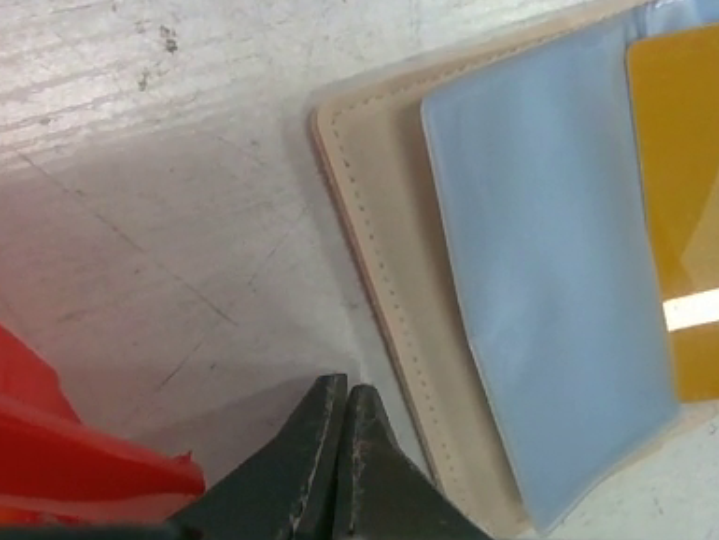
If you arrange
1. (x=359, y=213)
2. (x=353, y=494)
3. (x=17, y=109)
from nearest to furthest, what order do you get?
(x=353, y=494), (x=17, y=109), (x=359, y=213)

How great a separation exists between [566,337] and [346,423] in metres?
0.063

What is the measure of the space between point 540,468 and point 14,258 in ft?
0.379

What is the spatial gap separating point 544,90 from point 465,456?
0.079 metres

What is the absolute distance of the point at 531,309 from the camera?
154 mm

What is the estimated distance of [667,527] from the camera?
0.183 m

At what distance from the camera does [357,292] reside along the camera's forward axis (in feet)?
0.493

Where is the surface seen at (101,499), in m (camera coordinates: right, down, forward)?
(-0.032, 0.028, 0.090)

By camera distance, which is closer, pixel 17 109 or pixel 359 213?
pixel 17 109

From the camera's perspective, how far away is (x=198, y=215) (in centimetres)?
13.9

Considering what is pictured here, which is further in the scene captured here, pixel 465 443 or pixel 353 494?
pixel 465 443

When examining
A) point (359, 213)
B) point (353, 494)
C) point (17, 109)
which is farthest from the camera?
point (359, 213)

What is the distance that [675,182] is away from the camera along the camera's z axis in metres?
0.161

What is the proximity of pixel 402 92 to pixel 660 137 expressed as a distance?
58 millimetres

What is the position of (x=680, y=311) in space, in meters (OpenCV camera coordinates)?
(0.074, 0.009, 0.167)

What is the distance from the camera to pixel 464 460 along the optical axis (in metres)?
0.160

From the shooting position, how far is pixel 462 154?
0.476 ft

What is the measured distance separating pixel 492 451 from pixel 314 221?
65mm

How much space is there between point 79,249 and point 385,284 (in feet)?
0.194

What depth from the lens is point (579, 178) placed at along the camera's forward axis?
0.155 m

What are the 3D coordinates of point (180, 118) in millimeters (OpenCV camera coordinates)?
(-33, -27, 136)

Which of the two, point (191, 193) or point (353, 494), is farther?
point (191, 193)

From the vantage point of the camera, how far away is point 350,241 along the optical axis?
5.86 inches
